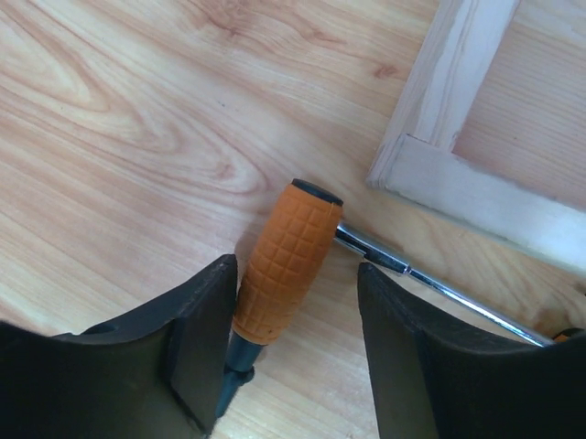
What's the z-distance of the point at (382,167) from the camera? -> 10.5 centimetres
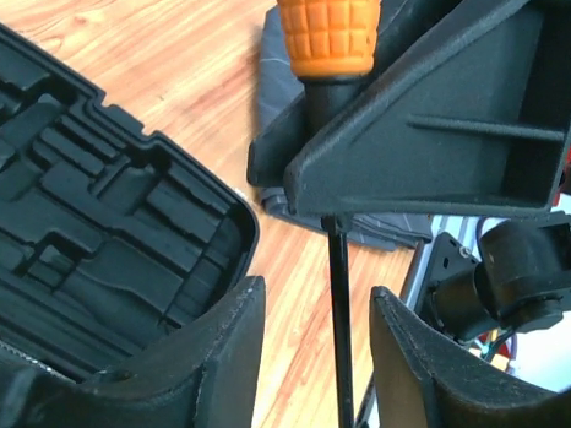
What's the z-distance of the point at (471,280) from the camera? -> 41.9 centimetres
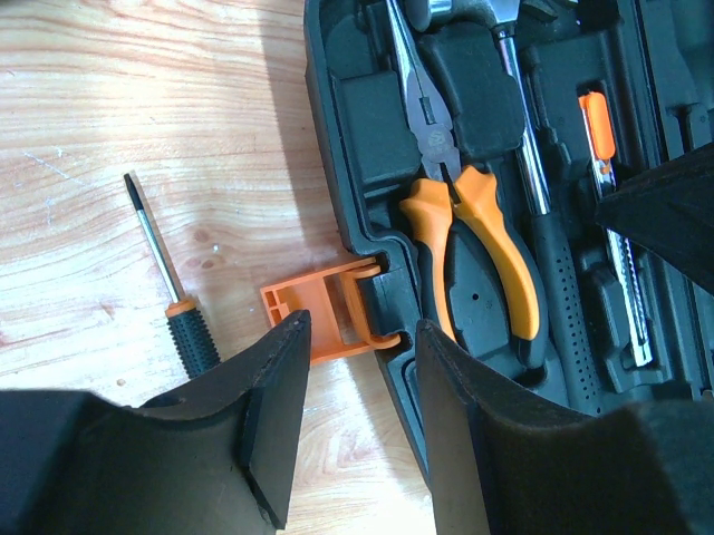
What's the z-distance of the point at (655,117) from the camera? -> 19.6 centimetres
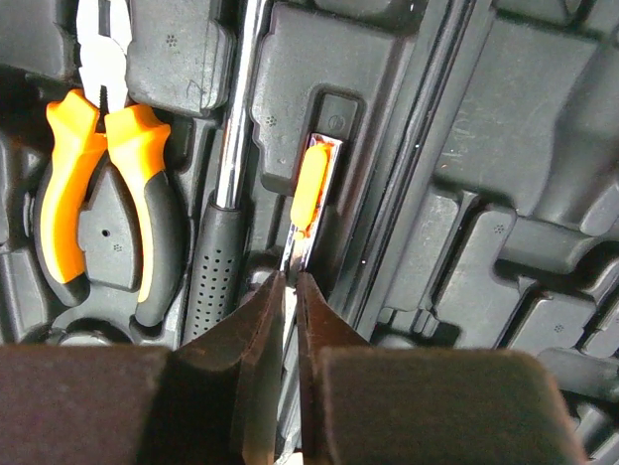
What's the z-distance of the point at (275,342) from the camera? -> 11.4 centimetres
